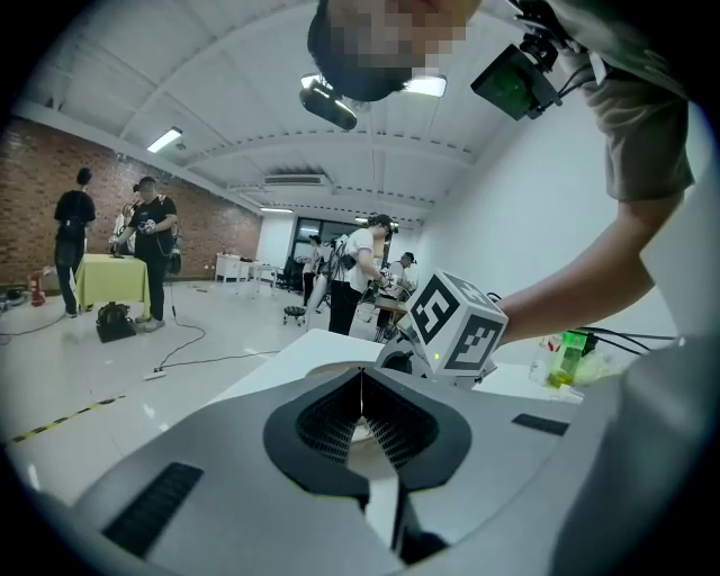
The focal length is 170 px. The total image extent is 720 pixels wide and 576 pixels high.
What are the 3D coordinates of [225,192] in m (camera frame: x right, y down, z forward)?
(-3.567, -2.514, 3.487)

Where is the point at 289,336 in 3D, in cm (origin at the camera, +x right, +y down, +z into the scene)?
(-94.3, 65.7, 213.8)

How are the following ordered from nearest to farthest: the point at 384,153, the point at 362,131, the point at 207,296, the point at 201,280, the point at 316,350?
the point at 316,350 → the point at 362,131 → the point at 384,153 → the point at 207,296 → the point at 201,280

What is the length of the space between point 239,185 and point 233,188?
0.174 m

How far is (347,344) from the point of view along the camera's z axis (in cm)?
49.3

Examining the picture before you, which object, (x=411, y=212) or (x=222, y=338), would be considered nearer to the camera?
(x=222, y=338)

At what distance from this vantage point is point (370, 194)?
3.686 m

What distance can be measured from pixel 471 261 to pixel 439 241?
1.414 metres

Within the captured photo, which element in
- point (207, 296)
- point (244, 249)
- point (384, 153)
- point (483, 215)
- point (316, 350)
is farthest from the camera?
point (244, 249)

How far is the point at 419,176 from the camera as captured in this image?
268.0 cm

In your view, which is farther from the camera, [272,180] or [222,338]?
[272,180]

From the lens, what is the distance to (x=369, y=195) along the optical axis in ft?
12.117

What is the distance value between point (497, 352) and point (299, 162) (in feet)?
13.356

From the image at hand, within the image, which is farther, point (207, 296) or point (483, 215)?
point (207, 296)

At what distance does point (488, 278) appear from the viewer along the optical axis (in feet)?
4.533

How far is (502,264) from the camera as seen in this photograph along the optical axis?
1.213 meters

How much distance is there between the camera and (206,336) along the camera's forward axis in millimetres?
1527

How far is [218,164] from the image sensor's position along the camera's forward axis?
261.7 cm

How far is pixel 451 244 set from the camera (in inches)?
95.29

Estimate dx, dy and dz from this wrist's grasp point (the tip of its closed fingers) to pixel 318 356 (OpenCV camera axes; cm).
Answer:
(-10.9, 11.3, 28.3)

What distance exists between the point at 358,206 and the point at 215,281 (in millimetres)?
4418

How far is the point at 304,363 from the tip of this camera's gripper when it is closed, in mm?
290

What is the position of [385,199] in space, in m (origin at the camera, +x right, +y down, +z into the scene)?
(0.572, -2.034, 3.666)

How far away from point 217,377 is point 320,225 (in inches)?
171.65

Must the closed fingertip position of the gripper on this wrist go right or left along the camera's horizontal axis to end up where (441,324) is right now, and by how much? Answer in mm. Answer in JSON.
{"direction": "right", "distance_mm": 61}

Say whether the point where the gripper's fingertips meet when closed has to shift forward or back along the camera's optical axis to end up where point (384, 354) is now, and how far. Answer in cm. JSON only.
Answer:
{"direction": "forward", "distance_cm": 12.1}

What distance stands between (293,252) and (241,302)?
225.7cm
